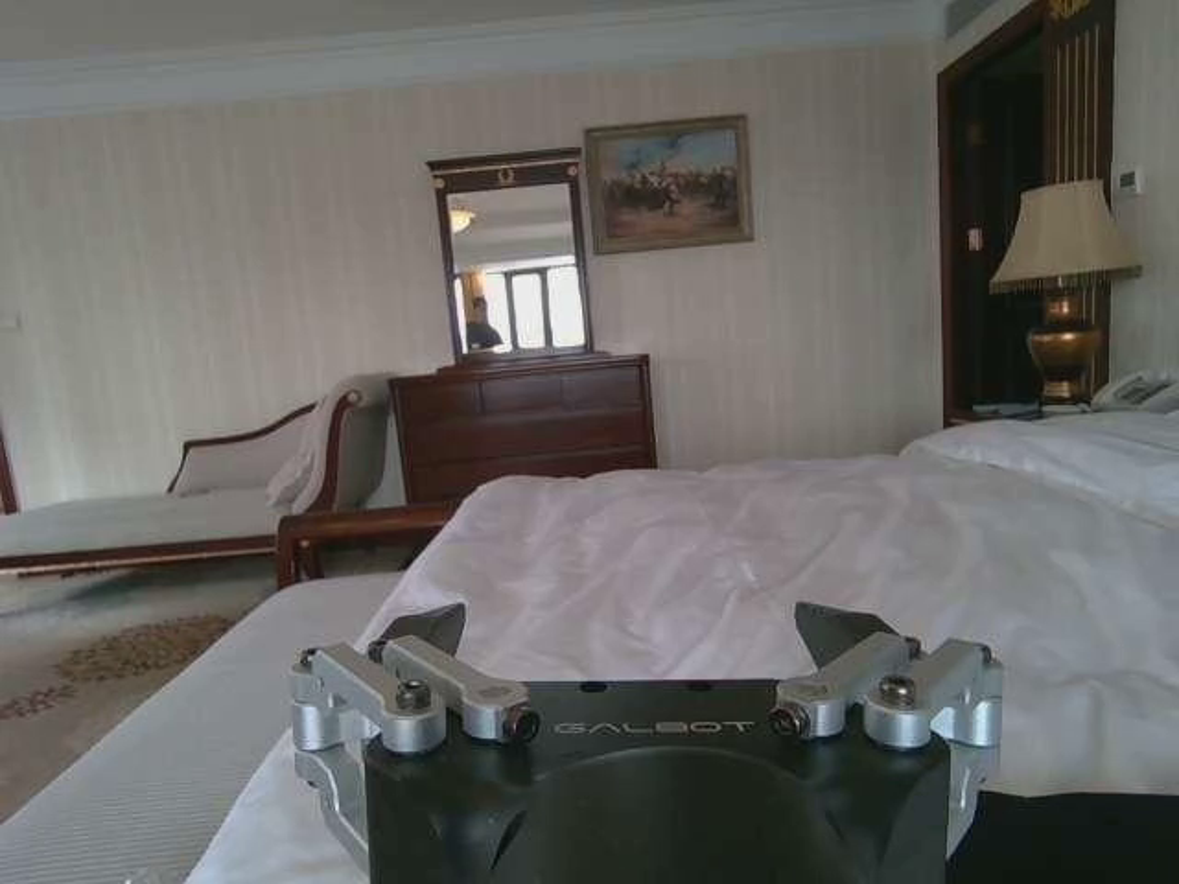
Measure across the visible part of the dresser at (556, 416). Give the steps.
True size: about 113.7 cm
Edge pixels: (400, 440), (649, 403)
Size in the image = sqrt((649 - 400)^2 + (440 - 403)^2) = 252 px
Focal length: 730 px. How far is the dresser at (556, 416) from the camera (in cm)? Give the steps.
Depth = focal length * true size / size in the image = 730 * 113.7 / 252 = 329.4 cm
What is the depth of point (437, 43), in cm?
345.6
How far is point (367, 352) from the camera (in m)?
3.677
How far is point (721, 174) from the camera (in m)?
3.596
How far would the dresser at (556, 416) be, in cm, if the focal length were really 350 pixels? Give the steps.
Depth = focal length * true size / size in the image = 350 * 113.7 / 252 = 157.9 cm
